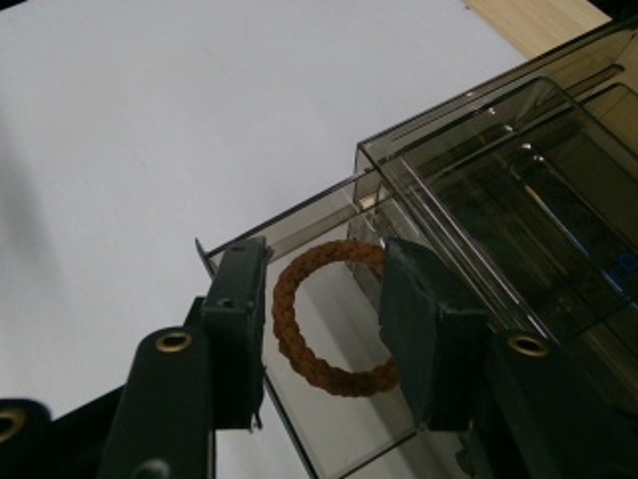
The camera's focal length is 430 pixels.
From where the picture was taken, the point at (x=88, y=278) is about 23.6cm away.
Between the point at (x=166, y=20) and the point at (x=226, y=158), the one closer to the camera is the point at (x=226, y=158).
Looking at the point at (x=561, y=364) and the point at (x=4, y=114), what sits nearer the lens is the point at (x=561, y=364).
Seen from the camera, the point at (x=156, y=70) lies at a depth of 30.3cm.
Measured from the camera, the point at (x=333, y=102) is 28.6cm away.
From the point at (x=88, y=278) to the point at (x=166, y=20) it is 21.2cm.
